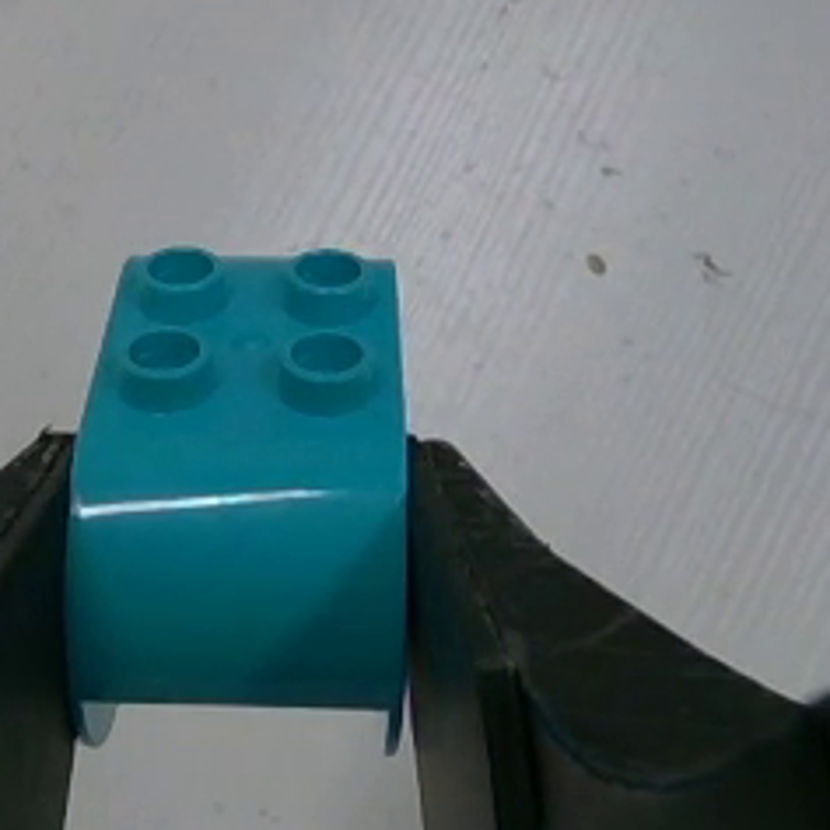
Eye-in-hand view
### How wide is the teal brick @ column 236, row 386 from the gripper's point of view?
3 centimeters

